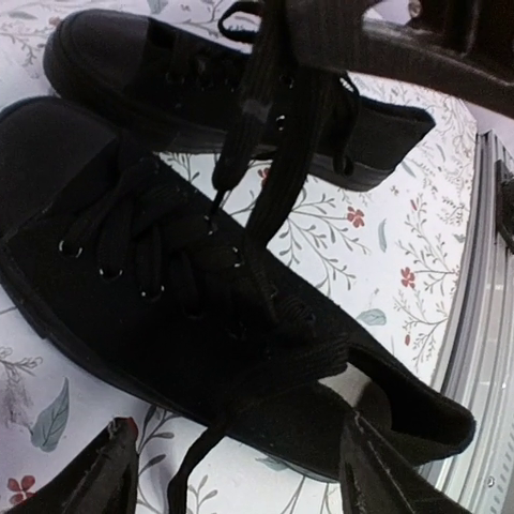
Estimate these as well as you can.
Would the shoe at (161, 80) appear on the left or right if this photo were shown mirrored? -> Right
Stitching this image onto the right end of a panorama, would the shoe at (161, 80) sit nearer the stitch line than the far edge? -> Yes
